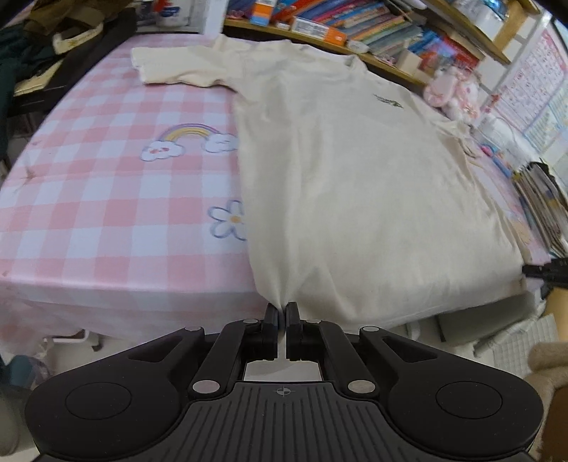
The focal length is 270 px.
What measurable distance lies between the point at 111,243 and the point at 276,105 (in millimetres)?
242

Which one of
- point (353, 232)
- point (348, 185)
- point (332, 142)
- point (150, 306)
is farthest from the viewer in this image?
point (332, 142)

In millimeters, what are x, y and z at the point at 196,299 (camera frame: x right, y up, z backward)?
(-57, -35, -160)

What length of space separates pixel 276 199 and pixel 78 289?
0.158 meters

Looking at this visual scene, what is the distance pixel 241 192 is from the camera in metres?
0.210

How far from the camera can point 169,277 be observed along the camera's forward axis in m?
0.156

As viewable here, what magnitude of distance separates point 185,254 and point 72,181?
128 mm

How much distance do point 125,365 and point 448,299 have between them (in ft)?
0.879

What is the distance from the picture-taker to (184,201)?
0.622 ft

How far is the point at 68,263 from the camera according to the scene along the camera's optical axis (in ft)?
0.439

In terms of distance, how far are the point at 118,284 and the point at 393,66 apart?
0.834 meters

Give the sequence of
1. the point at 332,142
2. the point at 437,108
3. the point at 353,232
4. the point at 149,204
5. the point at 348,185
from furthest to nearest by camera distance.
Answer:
the point at 437,108, the point at 332,142, the point at 348,185, the point at 353,232, the point at 149,204

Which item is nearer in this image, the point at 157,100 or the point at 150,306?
the point at 150,306

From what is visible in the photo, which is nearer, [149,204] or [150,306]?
[150,306]

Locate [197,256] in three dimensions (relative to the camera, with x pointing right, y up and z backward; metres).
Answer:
(-0.058, -0.008, -0.169)

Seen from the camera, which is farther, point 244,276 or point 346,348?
point 244,276

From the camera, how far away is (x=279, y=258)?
6.59 inches

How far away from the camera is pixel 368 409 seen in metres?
0.050

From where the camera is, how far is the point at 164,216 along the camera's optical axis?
0.177m

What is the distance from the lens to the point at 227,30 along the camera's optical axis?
1.530 ft

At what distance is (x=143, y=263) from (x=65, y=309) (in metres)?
0.082

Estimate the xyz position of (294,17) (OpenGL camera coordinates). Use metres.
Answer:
(0.024, 0.547, -0.465)

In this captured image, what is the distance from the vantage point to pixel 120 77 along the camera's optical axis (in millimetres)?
265
